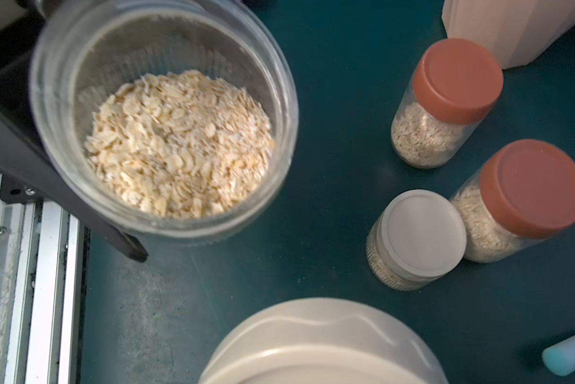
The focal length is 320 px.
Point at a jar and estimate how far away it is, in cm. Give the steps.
Location: (453, 91)
Edge pixels: (408, 86), (479, 123)
Size in pixels = √((479 - 408)² + (123 - 86)²) = 80 px
Real size ≈ 7.6 cm
Depth = focal length × real size / size in pixels = 320 × 7.6 / 80 = 30.4 cm
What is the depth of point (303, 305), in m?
0.090
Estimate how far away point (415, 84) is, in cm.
31.1
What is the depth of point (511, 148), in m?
0.278
